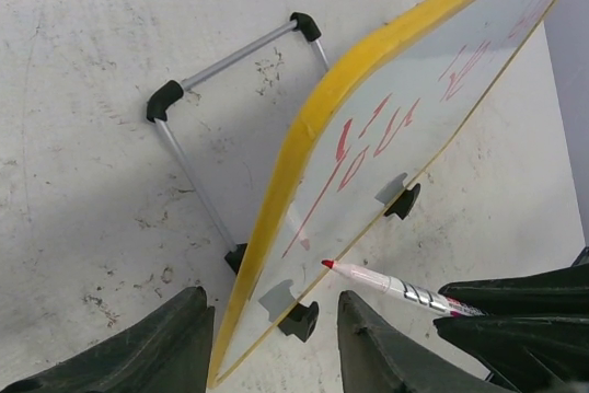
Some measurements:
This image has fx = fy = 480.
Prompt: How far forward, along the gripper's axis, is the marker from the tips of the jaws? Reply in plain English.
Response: 4.6 cm more.

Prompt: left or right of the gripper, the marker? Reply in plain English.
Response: Should be right.

